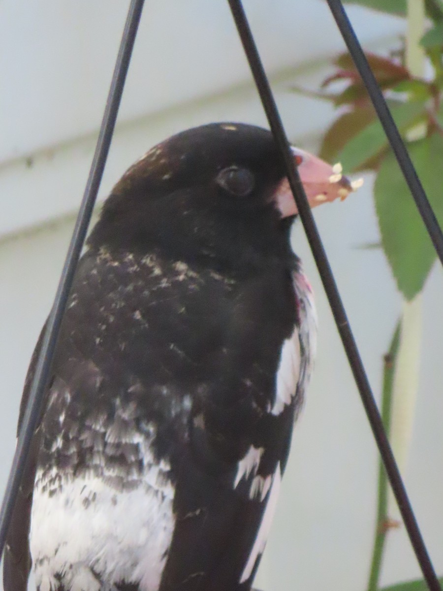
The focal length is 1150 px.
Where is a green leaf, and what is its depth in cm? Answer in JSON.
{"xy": [378, 136], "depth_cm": 23.3}
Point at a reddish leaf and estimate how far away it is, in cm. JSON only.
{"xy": [376, 66], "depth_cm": 25.2}
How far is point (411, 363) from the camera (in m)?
0.23
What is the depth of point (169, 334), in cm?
19.0
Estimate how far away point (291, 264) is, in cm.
21.4
